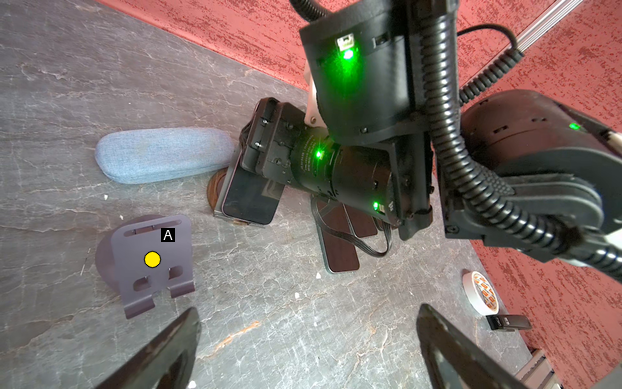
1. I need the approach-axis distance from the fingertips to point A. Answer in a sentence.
Point A is 94 millimetres ahead.
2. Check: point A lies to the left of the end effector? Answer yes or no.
yes
